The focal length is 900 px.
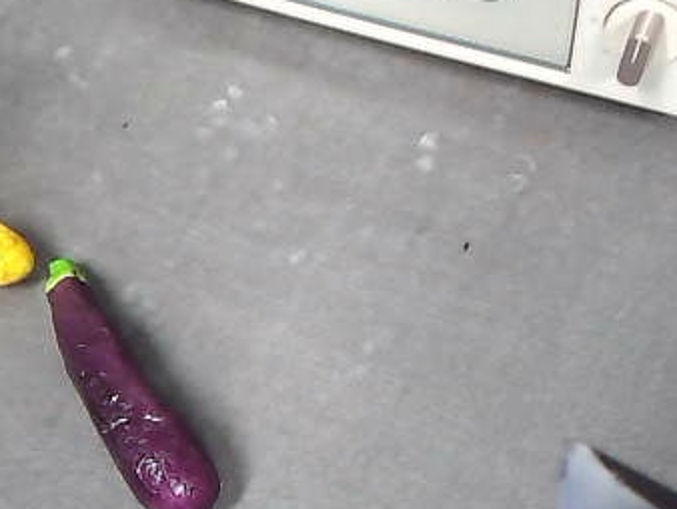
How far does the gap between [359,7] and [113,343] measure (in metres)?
0.226

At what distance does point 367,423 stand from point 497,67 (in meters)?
0.199

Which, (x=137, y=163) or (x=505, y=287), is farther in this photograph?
(x=137, y=163)

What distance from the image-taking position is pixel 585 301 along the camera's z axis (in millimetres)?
444

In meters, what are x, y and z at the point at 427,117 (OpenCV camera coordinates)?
(0.049, -0.076, 0.509)

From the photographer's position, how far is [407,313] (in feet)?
1.483

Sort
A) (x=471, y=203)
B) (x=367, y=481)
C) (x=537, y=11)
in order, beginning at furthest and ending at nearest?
(x=471, y=203) > (x=537, y=11) > (x=367, y=481)

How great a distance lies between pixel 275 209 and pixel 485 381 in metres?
0.147

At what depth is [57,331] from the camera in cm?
44.0

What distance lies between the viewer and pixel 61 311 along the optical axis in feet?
1.455

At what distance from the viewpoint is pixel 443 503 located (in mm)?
404

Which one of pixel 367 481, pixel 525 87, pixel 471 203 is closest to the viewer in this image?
pixel 367 481

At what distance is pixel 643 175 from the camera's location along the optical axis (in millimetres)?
475

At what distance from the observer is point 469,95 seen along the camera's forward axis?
51.4 centimetres

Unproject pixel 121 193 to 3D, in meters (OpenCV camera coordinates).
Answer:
(-0.124, -0.035, 0.509)

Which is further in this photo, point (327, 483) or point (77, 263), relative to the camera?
point (77, 263)

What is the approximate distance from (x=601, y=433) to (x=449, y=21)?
21.8 centimetres

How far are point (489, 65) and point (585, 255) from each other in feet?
0.367

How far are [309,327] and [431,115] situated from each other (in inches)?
5.61

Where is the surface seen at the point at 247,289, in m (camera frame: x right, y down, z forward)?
(-0.048, 0.018, 0.469)

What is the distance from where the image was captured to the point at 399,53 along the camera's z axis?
0.535 m

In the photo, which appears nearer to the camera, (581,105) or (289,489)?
(289,489)

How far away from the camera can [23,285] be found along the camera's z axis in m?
0.485
